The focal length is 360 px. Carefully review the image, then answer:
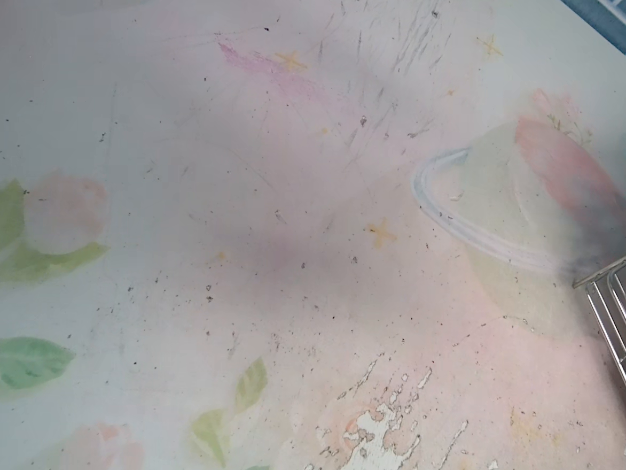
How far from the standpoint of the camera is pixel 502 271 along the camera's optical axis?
27.9 centimetres

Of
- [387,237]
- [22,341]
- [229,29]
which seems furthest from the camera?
[229,29]

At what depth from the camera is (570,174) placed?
32.5 centimetres

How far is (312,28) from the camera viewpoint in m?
0.307

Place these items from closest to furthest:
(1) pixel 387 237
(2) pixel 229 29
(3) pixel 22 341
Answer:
(3) pixel 22 341 < (1) pixel 387 237 < (2) pixel 229 29

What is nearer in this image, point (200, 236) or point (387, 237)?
point (200, 236)

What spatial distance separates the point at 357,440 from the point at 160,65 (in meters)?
0.263

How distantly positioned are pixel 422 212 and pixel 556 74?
22.6cm

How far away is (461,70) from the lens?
12.98 inches

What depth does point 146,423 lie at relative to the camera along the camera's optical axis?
0.676ft

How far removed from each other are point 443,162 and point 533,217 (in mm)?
97

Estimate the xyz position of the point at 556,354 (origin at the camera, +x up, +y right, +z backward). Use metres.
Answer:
(-0.094, 0.207, -0.267)

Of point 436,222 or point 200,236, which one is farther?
point 436,222

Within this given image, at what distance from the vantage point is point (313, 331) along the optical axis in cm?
23.7

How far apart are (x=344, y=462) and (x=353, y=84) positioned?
25.9 centimetres

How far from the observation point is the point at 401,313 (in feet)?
0.826

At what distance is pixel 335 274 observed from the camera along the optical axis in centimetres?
25.1

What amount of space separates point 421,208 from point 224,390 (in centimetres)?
18.6

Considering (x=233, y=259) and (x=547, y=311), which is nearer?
(x=233, y=259)

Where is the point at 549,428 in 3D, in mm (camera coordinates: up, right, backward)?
(-145, 191, -247)

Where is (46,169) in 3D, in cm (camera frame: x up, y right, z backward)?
(3.2, -14.7, -23.9)

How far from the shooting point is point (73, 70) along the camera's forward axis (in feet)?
0.853

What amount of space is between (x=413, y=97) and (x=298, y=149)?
11.3 centimetres
